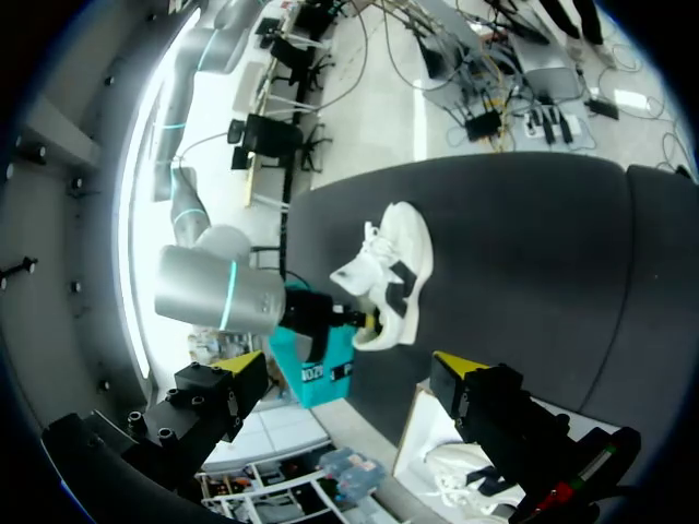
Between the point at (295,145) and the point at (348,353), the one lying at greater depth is the point at (295,145).
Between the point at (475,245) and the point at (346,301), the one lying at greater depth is the point at (346,301).
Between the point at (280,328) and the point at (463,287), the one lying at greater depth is the point at (280,328).
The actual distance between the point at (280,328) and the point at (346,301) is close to 16.8 inches.
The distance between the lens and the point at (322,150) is 93.7 inches.
